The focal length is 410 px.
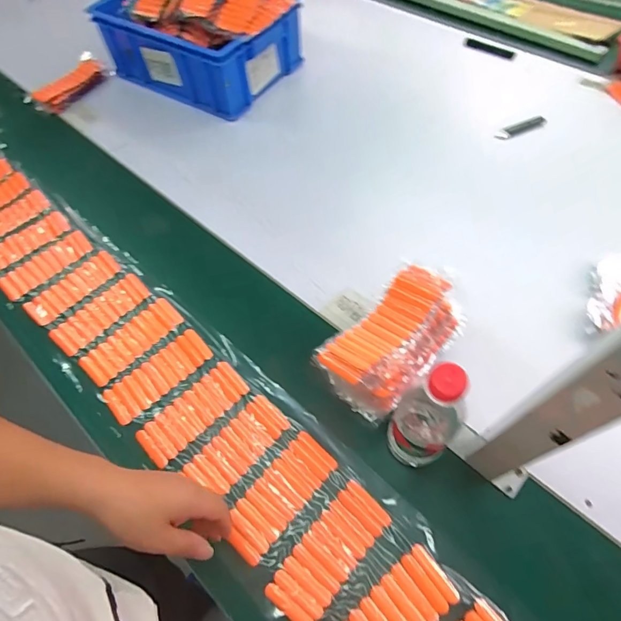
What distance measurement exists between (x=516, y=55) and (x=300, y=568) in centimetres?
118.0

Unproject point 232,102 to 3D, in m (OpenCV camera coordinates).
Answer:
(-0.173, -0.461, 0.908)

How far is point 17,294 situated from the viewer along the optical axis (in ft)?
2.29

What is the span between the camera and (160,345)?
2.061 ft

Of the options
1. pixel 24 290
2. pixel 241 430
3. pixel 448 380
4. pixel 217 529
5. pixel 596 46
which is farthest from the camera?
pixel 596 46

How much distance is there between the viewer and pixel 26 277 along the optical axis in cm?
71.0

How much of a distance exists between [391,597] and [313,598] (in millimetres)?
85

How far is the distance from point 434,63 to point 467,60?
3.25 inches

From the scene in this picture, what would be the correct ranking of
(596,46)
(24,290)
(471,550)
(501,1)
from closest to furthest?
1. (471,550)
2. (24,290)
3. (596,46)
4. (501,1)

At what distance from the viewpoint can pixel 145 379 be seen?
59.8 centimetres

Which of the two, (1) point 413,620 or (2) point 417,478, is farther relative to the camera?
(2) point 417,478

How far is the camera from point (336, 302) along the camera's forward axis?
0.65m

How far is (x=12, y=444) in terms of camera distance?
339 millimetres

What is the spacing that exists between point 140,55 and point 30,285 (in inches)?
23.53

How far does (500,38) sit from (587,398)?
1.11m

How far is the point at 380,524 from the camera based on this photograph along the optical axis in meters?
0.48

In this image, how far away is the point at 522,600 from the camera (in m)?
0.44

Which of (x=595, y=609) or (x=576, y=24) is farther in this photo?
(x=576, y=24)

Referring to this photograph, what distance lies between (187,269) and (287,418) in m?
0.38

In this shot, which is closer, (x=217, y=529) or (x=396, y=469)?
(x=217, y=529)

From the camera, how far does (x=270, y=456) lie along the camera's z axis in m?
0.53

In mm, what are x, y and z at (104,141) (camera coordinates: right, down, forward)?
(-461, -378, 917)

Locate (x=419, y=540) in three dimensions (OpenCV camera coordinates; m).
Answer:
(0.125, 0.264, 0.471)
